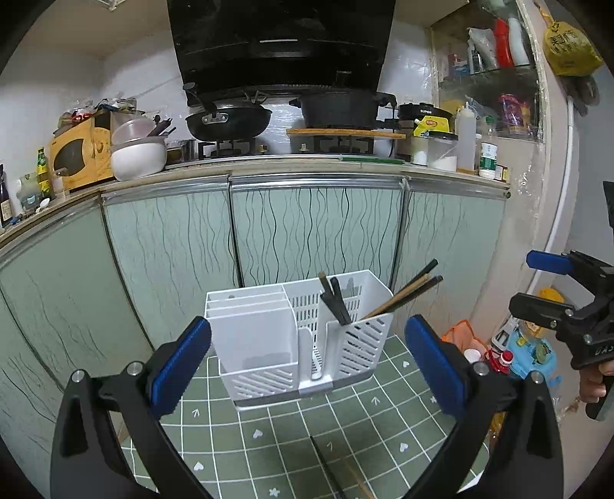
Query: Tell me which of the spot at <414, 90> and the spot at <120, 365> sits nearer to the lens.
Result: The spot at <120, 365>.
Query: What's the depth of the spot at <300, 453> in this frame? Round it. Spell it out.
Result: Twenty-four centimetres.
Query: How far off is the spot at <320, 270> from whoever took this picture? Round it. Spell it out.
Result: Sixty-six centimetres.
